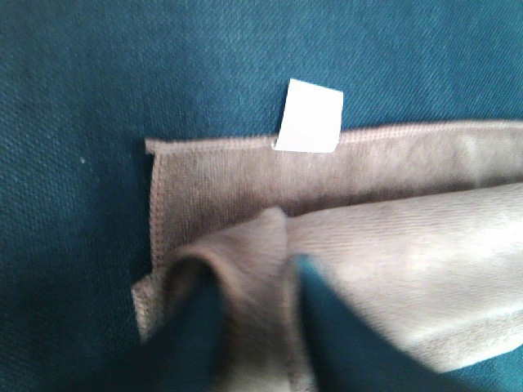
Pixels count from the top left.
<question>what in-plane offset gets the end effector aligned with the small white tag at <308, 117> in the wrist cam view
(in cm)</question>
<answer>right by 2.4; up by 3.2</answer>
